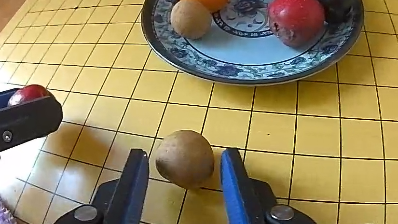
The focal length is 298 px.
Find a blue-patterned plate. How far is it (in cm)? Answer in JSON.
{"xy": [234, 65], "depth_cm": 16.8}
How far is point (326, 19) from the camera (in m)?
0.166
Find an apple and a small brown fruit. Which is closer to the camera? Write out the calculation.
Apple: at (30, 93), depth ≈ 14.6 cm
Small brown fruit: at (184, 158), depth ≈ 11.9 cm
Comparison: 11.9 < 14.6
Closer: small brown fruit
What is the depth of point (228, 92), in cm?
16.5
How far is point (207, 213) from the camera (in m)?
0.125
